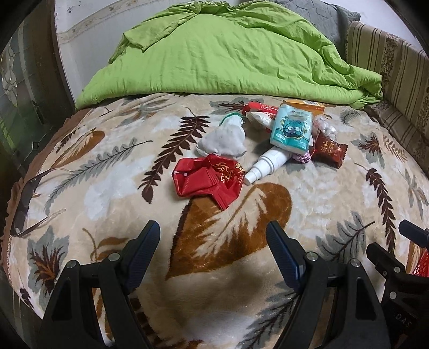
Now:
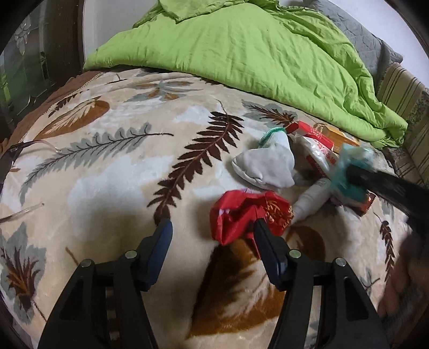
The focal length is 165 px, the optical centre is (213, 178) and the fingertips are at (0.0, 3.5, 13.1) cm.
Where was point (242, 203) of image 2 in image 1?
[193, 166]
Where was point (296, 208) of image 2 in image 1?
[253, 169]
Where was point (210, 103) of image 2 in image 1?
[180, 111]
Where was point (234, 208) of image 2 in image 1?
[188, 171]
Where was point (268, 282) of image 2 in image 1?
[232, 227]
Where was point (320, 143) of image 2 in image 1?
[271, 114]
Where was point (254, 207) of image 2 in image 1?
[204, 168]
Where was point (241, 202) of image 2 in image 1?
[192, 166]
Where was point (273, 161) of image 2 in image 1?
[223, 137]
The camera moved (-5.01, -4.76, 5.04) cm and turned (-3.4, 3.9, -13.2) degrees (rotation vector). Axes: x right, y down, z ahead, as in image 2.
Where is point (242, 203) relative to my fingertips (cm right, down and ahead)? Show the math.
Match in image 1: (193, 166)
Lens distortion: small
Without the rotation = (193, 166) rotated by (3.4, -3.9, 13.2) degrees = (186, 150)
Shift in x = 186 - 242 = -56 px
Pixels from centre = 186 - 213 = -27 px
Depth = (focal length · move right - pixels from centre · move ahead) / shift = (165 · (-5.01) - (-27) · 5.04) / (-56) = (-826.65 - (-136.08)) / (-56) = -690.57 / (-56) = 12.3 cm
Right of the camera = (x - centre x) · depth / focal length = (242 - 213) · 12.3 / 165 = 2.2 cm
Down from the camera = (y - centre y) · depth / focal length = (203 - 178) · 12.3 / 165 = 1.9 cm
From the fingertips = (right, down, depth) - fingertips = (2.2, 1.9, 12.3) - (0.0, 3.5, 13.1) = (2.2, -1.6, -0.8) cm
Is that point where the fingertips would close? maybe
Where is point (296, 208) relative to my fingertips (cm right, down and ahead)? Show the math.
Match in image 1: (253, 169)
Lens distortion: too large to triangulate
Depth ≈ 16.3 cm
Right of the camera ≈ 9.1 cm
Down from the camera ≈ 3.3 cm
From the fingertips = (right, down, depth) - fingertips = (9.1, 3.3, 16.3) - (0.0, 3.5, 13.1) = (9.1, -0.2, 3.2) cm
Is that point where the fingertips would close? no
